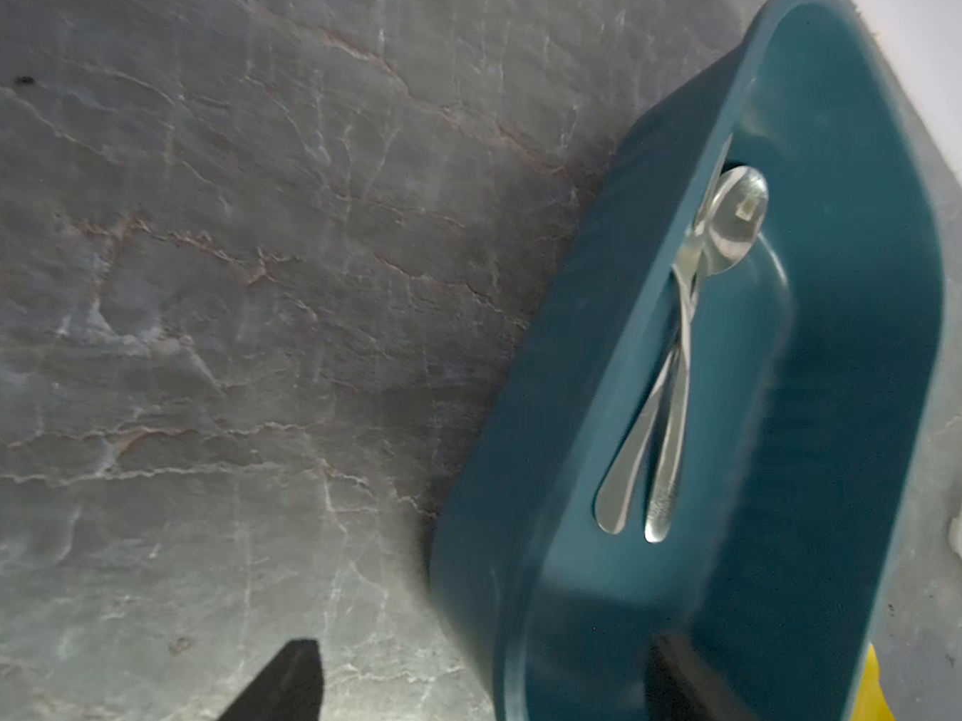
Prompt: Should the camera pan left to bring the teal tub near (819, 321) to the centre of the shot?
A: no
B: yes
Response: A

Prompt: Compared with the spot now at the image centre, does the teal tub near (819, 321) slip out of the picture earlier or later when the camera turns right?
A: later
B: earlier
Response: A

